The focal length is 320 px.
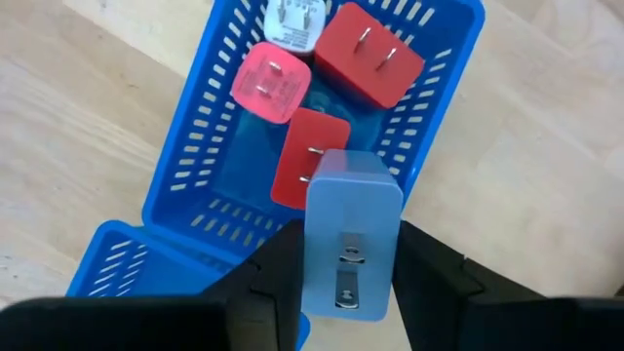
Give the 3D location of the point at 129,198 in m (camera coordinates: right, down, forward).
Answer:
(-0.119, 0.014, 0.202)

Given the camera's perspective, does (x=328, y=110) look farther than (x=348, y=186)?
Yes

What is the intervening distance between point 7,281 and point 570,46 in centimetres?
39.6

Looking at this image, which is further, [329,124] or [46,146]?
[46,146]

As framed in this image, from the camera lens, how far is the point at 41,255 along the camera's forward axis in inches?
8.13

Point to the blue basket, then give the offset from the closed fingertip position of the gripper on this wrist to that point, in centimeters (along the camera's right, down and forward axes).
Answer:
[195, 155], offset (-7.1, -2.9, 5.4)

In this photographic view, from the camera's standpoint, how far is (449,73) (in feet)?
0.455

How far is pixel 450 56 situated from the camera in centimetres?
14.1

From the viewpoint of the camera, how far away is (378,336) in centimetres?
21.6

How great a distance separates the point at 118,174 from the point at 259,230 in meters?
0.102

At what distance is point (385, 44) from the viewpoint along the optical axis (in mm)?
137

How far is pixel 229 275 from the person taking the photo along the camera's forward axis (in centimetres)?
6.6

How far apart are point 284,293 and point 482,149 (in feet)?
0.593

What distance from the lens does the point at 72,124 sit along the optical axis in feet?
0.643

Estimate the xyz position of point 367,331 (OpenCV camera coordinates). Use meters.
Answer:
(0.037, 0.106, 0.215)

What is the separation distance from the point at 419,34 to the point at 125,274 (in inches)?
8.33

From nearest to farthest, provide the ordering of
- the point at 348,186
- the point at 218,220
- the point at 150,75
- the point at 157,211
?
the point at 348,186, the point at 157,211, the point at 218,220, the point at 150,75

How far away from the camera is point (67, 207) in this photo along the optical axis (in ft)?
0.665
